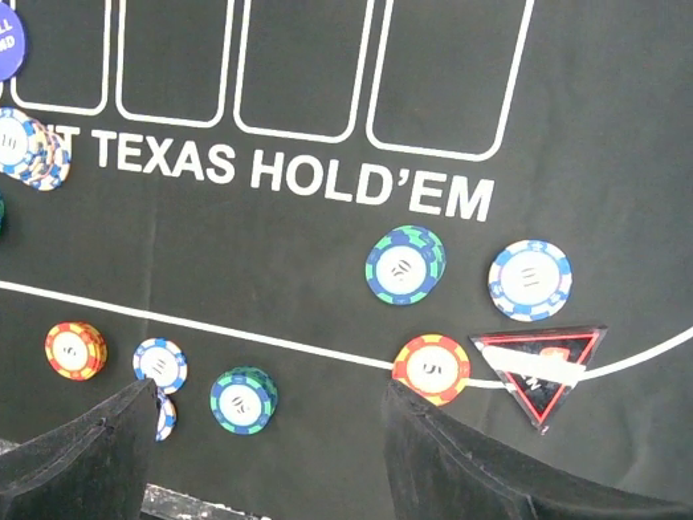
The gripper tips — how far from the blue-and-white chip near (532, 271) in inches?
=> 7.5
